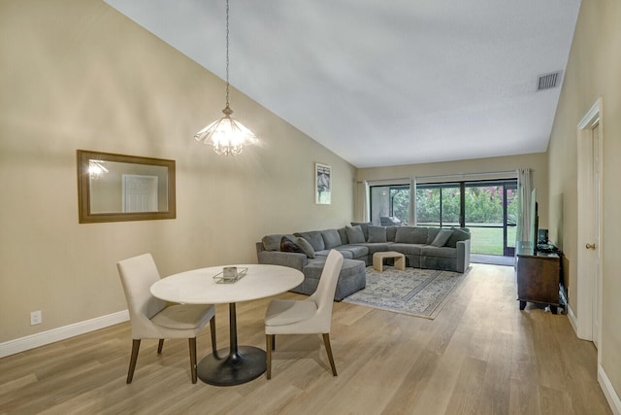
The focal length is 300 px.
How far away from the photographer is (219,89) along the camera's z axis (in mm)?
4391

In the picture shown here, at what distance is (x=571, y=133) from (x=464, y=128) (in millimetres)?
2067

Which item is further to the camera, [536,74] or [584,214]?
[536,74]

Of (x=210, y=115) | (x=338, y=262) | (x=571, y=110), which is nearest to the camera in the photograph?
(x=338, y=262)

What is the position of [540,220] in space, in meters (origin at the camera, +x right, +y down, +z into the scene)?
(4.91, 0.27, 6.32)

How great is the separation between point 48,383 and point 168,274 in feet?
5.39

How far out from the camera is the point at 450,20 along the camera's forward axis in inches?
114

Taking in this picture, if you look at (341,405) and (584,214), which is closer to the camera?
(341,405)

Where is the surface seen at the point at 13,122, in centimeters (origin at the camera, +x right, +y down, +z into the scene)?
(-265, -75, 264)

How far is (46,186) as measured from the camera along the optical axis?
2.83 metres

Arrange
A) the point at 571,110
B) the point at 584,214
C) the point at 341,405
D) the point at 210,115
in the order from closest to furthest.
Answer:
the point at 341,405
the point at 584,214
the point at 571,110
the point at 210,115

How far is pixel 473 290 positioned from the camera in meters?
4.46

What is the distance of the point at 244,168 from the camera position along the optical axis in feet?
15.8

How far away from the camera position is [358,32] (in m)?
3.20

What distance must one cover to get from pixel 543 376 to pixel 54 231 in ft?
14.4

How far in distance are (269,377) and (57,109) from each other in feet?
10.4

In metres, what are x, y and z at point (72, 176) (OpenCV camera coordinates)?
(-2.40, -0.31, 2.99)

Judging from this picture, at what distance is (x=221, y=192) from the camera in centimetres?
444

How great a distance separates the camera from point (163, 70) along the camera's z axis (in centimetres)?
373

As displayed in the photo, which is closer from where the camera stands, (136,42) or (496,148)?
(136,42)

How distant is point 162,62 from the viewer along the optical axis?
3723 mm

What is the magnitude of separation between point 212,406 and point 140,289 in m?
1.00

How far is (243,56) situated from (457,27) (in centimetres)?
254
